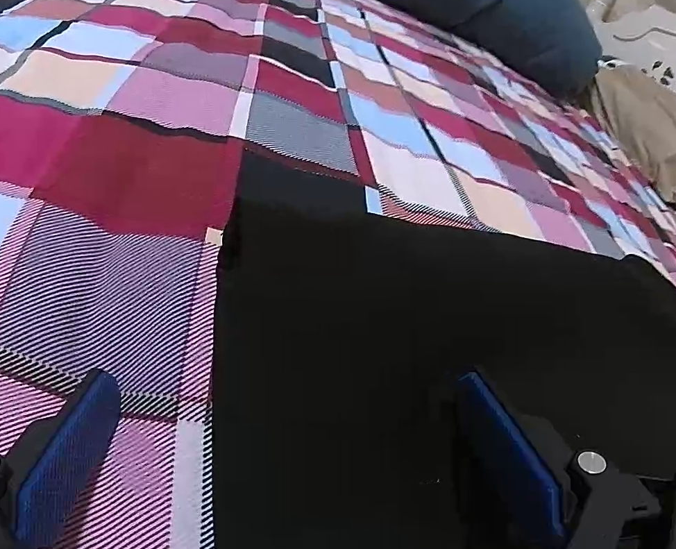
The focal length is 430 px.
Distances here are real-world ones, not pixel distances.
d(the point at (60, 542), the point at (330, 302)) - 105 millimetres
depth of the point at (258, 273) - 135 millimetres
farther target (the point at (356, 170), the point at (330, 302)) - the point at (356, 170)
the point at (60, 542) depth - 65 millimetres
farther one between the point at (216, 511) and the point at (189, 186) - the point at (189, 186)
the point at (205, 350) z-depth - 113 millimetres
